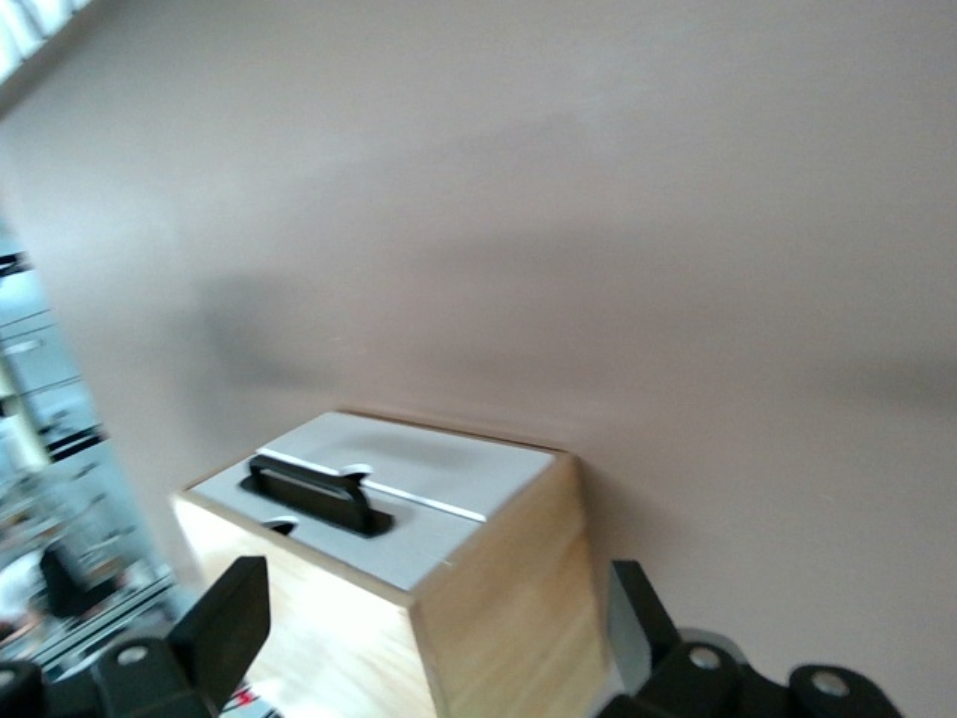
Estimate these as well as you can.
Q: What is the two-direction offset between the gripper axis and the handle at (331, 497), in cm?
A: Go 11 centimeters left and 8 centimeters down.
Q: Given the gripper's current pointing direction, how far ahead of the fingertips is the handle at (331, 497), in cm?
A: Still 28 centimeters.
